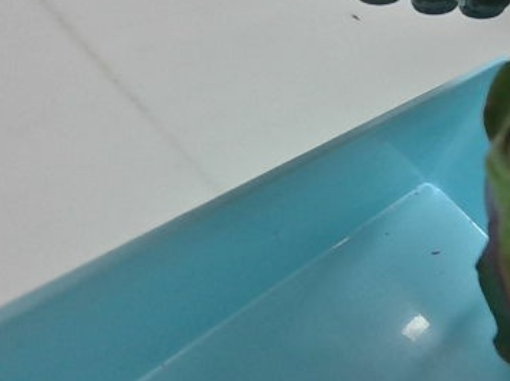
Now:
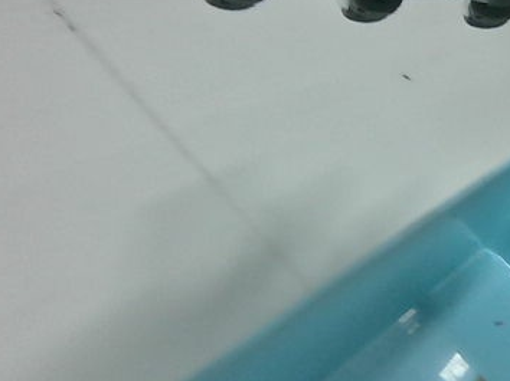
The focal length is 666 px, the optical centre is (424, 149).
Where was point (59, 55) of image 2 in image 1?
out of view
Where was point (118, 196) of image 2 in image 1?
[45, 121]
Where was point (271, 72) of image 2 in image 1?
[212, 7]
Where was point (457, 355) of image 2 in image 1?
[395, 283]
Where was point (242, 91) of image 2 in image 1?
[181, 24]
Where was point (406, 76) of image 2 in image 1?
[355, 17]
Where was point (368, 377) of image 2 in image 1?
[302, 301]
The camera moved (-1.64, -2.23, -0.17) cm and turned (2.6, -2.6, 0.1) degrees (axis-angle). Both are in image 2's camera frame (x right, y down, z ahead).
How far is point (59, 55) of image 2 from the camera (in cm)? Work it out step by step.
Same point in image 1: out of view, so can't triangulate
Estimated depth ~ 38.5 cm
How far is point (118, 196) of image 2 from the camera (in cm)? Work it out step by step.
Same point in image 1: (45, 121)
Lens distortion: small
Without the rotation = (45, 121) rotated by (-2.6, 2.6, -0.1) degrees = (84, 152)
Parallax in y = 152 - 196 = -44 px
Pixels from centre = 152 - 149 = 3 px
Depth = (focal length * move down - pixels from centre * move ahead) / parallax = (666 * (-2.23) - 3 * (-0.17)) / (-44) = (-1485.18 - (-0.51)) / (-44) = -1484.67 / (-44) = 33.7 cm
